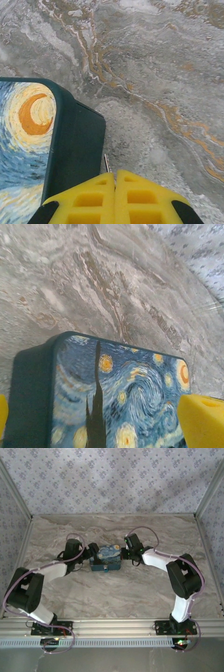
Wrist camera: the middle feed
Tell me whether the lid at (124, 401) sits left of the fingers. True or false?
False.
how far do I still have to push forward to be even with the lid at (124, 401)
1.1 in.
